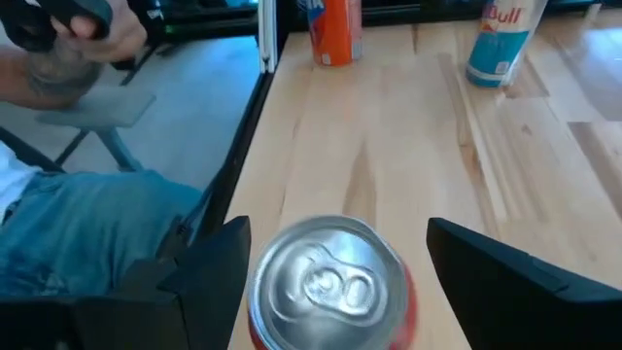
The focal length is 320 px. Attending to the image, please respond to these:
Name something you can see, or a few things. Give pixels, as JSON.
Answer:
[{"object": "red can", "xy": [330, 286]}]

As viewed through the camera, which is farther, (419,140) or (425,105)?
(425,105)

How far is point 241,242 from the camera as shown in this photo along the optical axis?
3.59 inches

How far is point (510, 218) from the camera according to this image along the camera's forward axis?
0.25 meters

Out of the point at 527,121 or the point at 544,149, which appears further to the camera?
the point at 527,121

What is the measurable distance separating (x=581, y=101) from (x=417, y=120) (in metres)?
0.17

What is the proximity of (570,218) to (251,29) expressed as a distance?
46.8cm

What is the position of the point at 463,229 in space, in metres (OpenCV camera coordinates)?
(0.043, 0.016, 0.093)

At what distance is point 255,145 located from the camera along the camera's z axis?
0.34m

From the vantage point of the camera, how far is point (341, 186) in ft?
0.95

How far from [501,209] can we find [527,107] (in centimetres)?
13.8

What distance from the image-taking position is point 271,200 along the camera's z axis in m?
0.29

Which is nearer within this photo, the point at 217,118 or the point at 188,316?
the point at 188,316

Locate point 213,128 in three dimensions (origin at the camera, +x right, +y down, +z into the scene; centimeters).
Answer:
(-12.7, -5.8, 38.7)

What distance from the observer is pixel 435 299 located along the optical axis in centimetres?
21.7

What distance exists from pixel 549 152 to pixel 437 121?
0.10 meters

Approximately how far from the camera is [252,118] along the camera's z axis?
371 millimetres

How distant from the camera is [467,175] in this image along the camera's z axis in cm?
27.9
